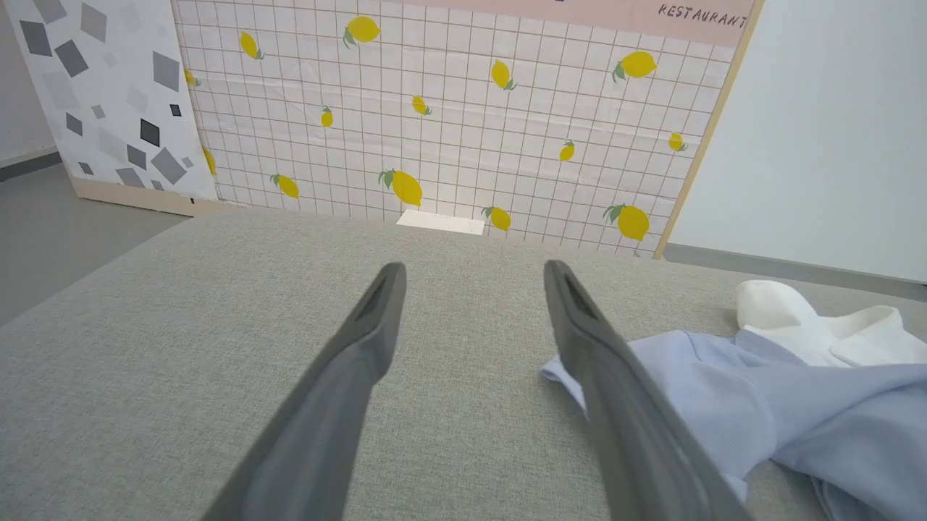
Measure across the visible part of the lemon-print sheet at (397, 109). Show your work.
Actual size ≈ 120.1 cm
Endpoints: (187, 82), (697, 149)
Size in the image = √((697 − 187)² + (149 − 82)²) = 514 px
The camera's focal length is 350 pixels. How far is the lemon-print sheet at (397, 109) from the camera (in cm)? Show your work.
Distance = focal length × actual size / size in the image = 350 × 120.1 / 514 = 81.8 cm
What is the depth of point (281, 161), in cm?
91.3
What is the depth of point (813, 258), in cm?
102.2
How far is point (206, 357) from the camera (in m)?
0.226
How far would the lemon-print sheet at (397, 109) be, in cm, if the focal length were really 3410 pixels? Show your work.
Distance = focal length × actual size / size in the image = 3410 × 120.1 / 514 = 796.8 cm
